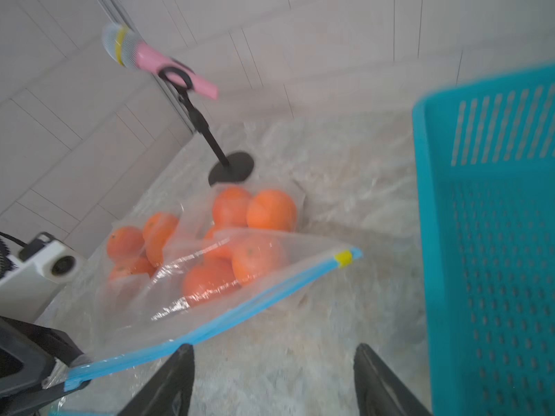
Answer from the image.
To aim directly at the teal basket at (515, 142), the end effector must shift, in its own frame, up.
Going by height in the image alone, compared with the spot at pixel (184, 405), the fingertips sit higher.
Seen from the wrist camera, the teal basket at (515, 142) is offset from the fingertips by 30.0cm right.
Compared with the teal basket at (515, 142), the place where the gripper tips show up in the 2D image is lower.
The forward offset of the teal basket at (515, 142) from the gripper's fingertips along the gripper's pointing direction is 24.1cm.
